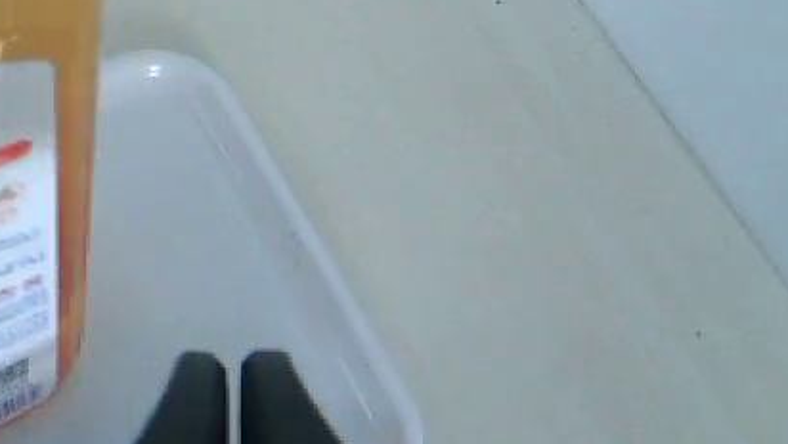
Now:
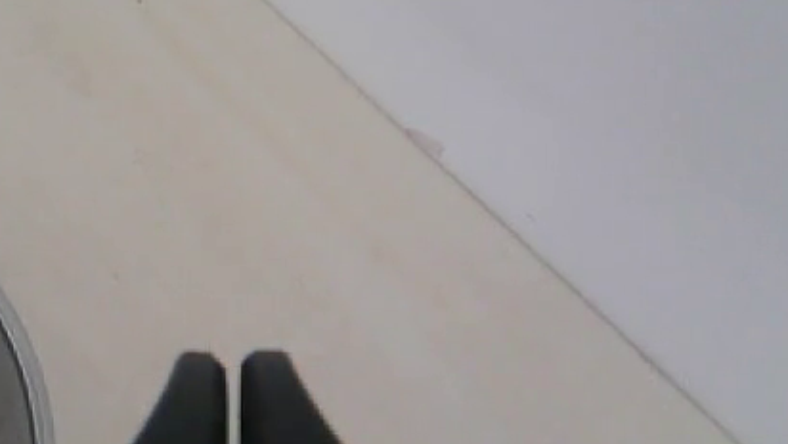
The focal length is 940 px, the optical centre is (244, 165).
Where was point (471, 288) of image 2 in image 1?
out of view
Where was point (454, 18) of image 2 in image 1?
out of view
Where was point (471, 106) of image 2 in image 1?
out of view
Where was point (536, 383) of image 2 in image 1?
out of view
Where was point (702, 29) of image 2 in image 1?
out of view
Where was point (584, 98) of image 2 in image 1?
out of view
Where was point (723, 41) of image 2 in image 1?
out of view
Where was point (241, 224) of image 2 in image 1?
out of view
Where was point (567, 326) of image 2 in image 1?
out of view
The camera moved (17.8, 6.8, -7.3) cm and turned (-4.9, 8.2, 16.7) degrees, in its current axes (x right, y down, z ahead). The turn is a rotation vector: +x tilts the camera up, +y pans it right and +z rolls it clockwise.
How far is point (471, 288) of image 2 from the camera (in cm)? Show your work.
In image 1: out of view, so can't triangulate
Depth ≈ 41.0 cm
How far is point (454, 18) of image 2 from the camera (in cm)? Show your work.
In image 1: out of view, so can't triangulate
Depth ≈ 38.7 cm
